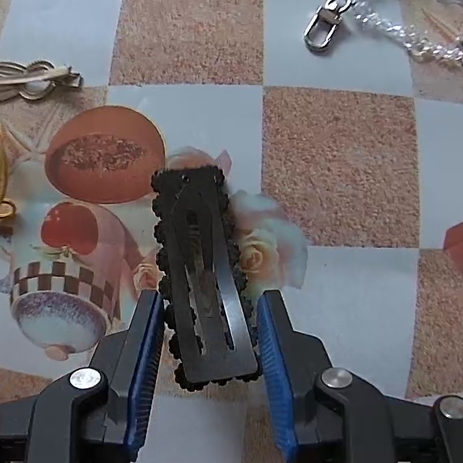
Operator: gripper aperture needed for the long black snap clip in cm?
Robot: 2.5 cm
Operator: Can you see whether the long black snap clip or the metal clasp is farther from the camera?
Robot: the metal clasp
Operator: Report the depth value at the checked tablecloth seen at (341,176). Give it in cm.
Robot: 15.1 cm
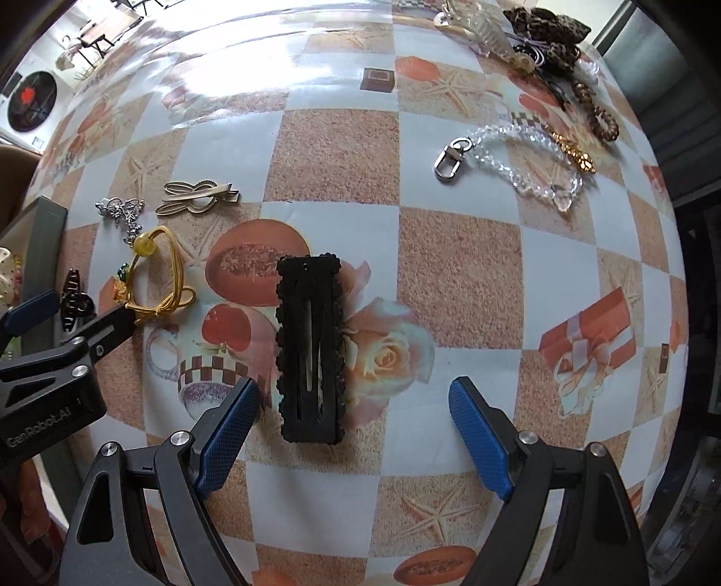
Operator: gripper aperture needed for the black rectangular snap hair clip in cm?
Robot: 2.7 cm
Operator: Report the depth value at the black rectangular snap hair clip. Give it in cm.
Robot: 11.4 cm
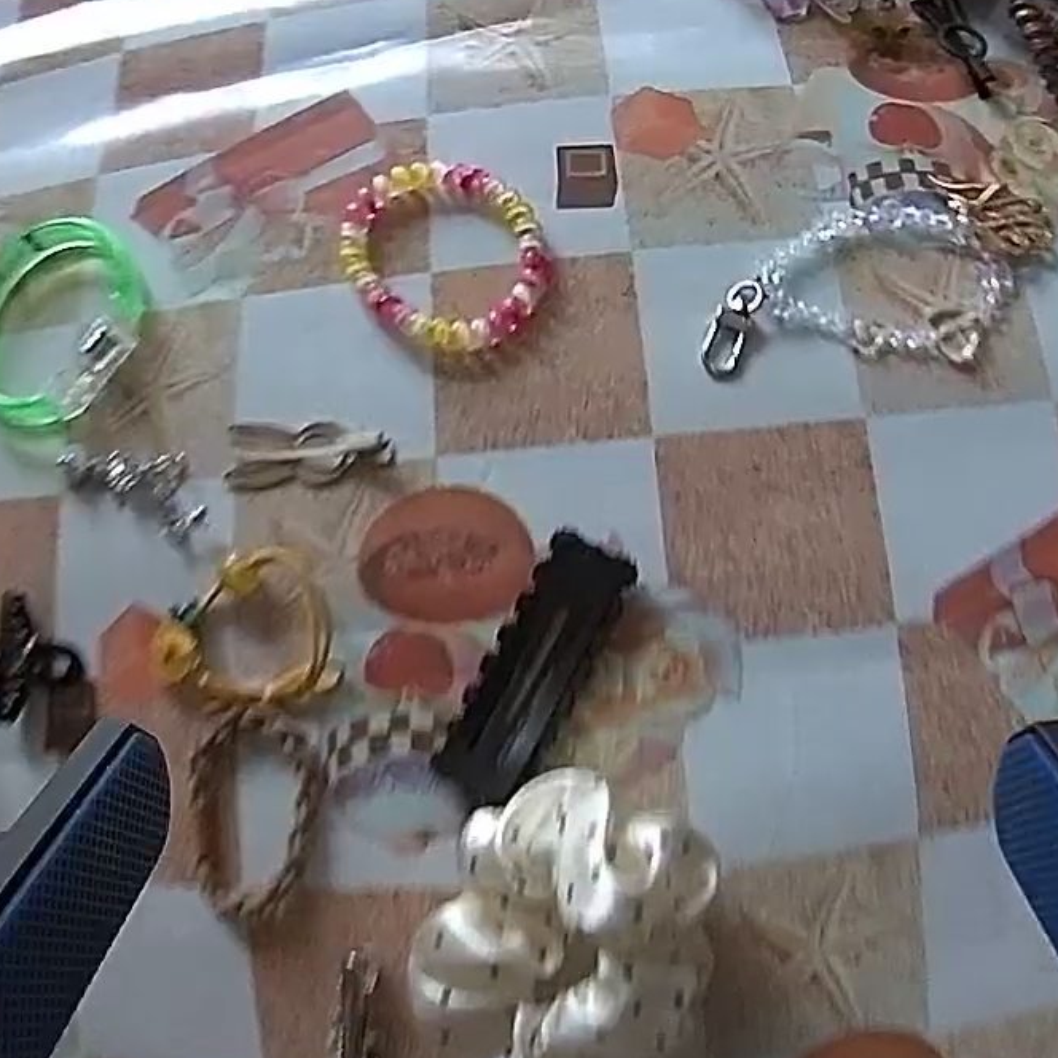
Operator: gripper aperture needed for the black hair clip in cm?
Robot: 2.8 cm
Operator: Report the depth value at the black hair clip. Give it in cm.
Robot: 27.1 cm
